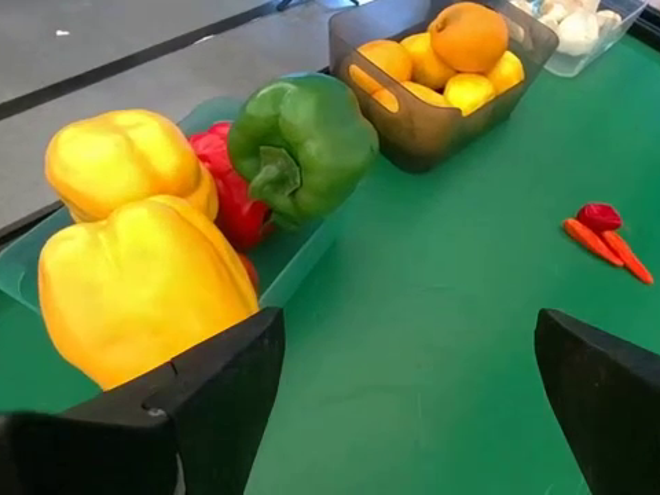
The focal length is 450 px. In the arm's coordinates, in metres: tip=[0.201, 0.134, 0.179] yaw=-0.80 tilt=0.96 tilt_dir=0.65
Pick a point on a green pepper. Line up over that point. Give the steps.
Green pepper: at (304, 142)
Spot straight below the gripper: (337, 462)
Offset right in the image ≈ -0.034 m
Offset up in the image ≈ 0.125 m
Image right, in the arm's axes = (cos(yaw), sin(yaw)) = (cos(-0.80), sin(-0.80)) = (0.697, -0.717)
Image up, in the arm's axes = (-sin(yaw), cos(yaw)) = (0.717, 0.697)
Move = offset right * image right + offset up * image up = -0.034 * (0.697, -0.717) + 0.125 * (0.717, 0.697) = (0.066, 0.112) m
Goal = tip + move = (0.201, 0.134) + (0.066, 0.112) = (0.267, 0.246) m
Distance to move = sqrt(0.066^2 + 0.112^2) = 0.130 m
Lined up before moving (within 0.02 m)? 0.130 >= 0.02, so no
